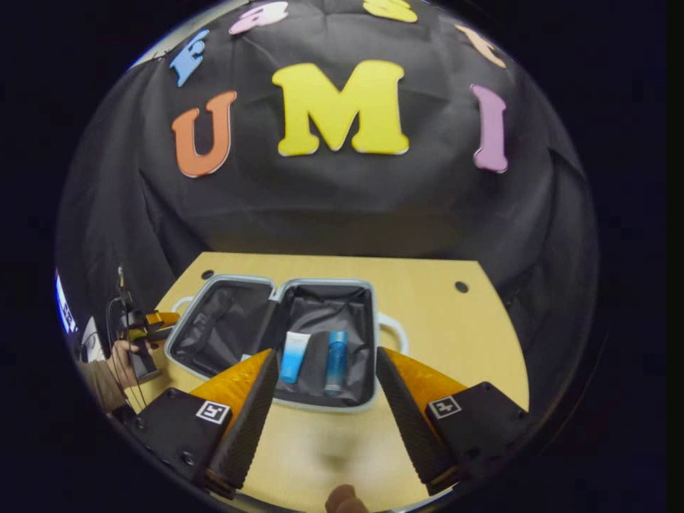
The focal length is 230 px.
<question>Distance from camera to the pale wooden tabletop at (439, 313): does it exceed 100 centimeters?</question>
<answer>No</answer>
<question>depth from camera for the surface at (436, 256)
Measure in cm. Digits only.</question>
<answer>79.5</answer>
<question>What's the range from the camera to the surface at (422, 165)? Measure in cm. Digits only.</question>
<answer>60.5</answer>
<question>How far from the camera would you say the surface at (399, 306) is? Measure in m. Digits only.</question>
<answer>0.571</answer>
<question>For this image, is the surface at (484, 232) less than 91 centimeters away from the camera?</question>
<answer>Yes</answer>
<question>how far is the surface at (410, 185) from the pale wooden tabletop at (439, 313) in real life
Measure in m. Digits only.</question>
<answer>0.413</answer>
